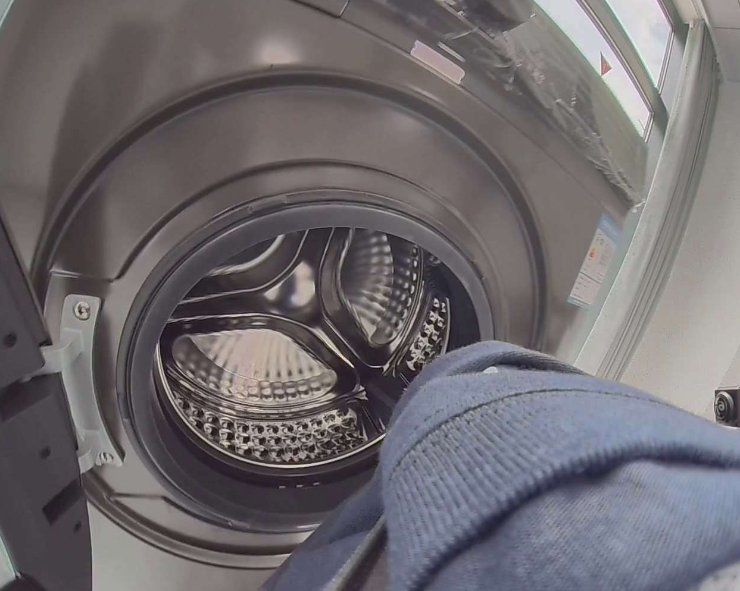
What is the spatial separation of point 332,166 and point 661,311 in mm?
2444

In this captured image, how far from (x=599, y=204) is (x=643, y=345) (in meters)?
2.20

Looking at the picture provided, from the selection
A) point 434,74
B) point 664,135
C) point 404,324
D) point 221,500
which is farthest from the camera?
point 664,135

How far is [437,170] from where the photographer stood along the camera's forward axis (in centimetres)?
21.0

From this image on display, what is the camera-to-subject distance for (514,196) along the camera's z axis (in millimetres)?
232

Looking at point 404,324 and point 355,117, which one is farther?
point 404,324

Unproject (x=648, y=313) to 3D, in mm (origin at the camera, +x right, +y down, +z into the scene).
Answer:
(1838, 69, 1537)

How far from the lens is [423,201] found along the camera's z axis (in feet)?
0.71

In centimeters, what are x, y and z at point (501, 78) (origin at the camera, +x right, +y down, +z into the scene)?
(8.4, -15.9, 18.5)

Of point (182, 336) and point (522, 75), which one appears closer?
point (522, 75)

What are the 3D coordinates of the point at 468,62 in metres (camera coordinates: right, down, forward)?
(0.057, -0.159, 0.175)

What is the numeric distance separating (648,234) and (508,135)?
5.944 feet

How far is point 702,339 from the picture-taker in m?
1.26

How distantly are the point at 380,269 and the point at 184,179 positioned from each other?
0.40m

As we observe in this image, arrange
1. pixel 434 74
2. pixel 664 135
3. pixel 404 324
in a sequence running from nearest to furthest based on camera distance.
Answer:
pixel 434 74, pixel 404 324, pixel 664 135

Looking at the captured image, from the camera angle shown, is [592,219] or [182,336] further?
[182,336]

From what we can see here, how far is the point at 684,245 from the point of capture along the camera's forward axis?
4.749ft

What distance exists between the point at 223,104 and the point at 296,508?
0.34 metres

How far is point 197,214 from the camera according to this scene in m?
0.17

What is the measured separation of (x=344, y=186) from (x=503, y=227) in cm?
13.6

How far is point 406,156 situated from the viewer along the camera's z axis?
199 mm

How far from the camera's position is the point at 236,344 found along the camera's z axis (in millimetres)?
492

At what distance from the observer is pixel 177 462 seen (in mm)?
216
